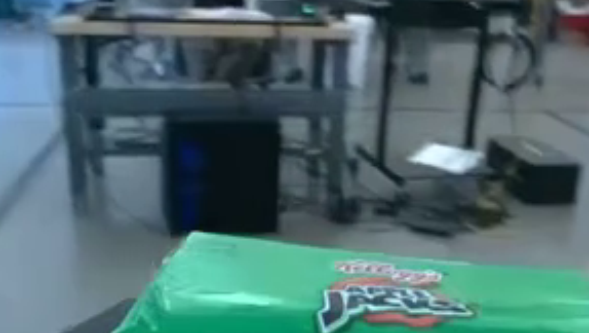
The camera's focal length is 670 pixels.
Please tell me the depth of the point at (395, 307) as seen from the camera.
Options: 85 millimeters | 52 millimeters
85 millimeters
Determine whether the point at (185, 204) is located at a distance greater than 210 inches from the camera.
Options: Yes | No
No
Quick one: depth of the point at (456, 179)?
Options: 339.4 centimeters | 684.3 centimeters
339.4 centimeters
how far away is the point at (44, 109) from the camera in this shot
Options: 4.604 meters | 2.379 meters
4.604 meters
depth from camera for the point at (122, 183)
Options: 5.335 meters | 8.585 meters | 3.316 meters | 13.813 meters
3.316 meters
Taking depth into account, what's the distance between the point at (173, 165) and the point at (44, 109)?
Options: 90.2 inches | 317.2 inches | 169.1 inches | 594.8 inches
90.2 inches
